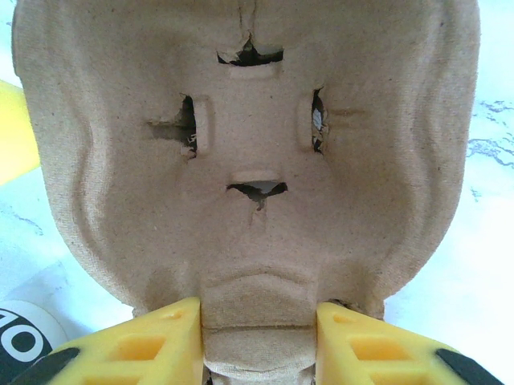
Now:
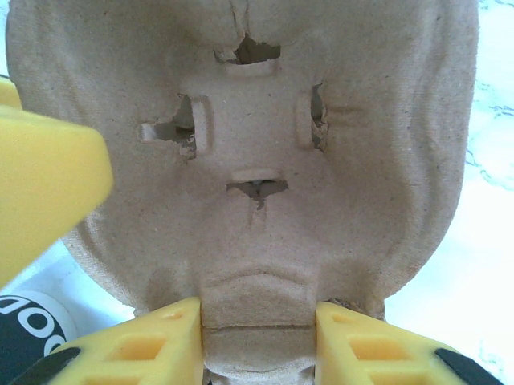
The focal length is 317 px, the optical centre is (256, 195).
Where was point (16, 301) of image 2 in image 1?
[3, 316]
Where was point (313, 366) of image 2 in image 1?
moved
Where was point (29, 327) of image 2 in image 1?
[11, 348]
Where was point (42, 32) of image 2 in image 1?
moved
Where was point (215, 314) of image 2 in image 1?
moved
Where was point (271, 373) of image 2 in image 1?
moved
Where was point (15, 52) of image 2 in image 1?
moved
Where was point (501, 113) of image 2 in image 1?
out of view
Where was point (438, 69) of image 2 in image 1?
moved
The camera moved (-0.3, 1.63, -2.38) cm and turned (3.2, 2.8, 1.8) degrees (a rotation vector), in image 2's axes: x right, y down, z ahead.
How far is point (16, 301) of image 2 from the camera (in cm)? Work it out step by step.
Same point in image 1: (3, 316)
Lens distortion: small
Corrected for the turn = (3, 316) rotated by (-3.2, -2.8, -1.8) degrees = (-26, 351)
Parallax in y = 351 − 301 = 50 px
Pixels from centre = 351 − 195 = 156 px
Depth = (focal length × move down − pixels from centre × move ahead) ÷ parallax = (317 × 1.63 − 156 × (-2.38)) ÷ 50 = (516.71 − (-371.28)) ÷ 50 = 887.99 ÷ 50 = 17.8 cm
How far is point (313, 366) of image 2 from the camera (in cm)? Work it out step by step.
Same point in image 1: it moved, so can't triangulate
Depth by eye ≈ 8.6 cm
